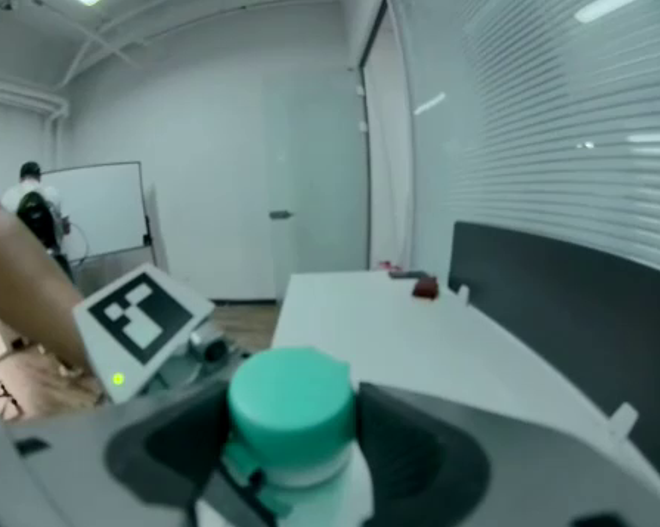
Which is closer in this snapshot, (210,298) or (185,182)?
(185,182)

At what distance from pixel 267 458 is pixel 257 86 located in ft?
9.048

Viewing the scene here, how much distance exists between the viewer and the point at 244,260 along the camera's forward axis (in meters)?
2.323

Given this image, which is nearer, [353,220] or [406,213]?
[353,220]

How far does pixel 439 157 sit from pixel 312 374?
39.10 inches

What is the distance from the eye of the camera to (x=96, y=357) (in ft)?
0.240

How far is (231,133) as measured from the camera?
1.997 metres

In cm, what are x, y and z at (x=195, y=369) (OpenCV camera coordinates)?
(-8.9, 7.2, 12.2)

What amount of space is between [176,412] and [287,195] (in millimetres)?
2049

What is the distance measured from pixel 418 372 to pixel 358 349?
137mm

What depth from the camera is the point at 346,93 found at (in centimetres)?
176.5

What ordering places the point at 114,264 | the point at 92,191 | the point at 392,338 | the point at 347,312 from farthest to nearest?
the point at 114,264 → the point at 92,191 → the point at 347,312 → the point at 392,338

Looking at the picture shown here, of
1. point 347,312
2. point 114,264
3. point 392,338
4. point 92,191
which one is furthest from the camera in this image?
point 114,264

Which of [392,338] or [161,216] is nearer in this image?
[392,338]

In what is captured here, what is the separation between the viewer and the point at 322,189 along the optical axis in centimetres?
196.8

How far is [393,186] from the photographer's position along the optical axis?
7.512ft

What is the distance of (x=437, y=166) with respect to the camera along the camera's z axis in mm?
856

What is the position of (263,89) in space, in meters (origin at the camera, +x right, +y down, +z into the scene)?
(-0.544, -1.618, 1.700)

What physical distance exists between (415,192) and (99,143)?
11.872 ft

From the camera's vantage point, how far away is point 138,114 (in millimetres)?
1779

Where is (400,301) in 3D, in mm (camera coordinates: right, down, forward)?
(233, 123, 718)

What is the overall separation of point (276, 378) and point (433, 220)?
997 mm

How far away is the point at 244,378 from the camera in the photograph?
8.2 centimetres
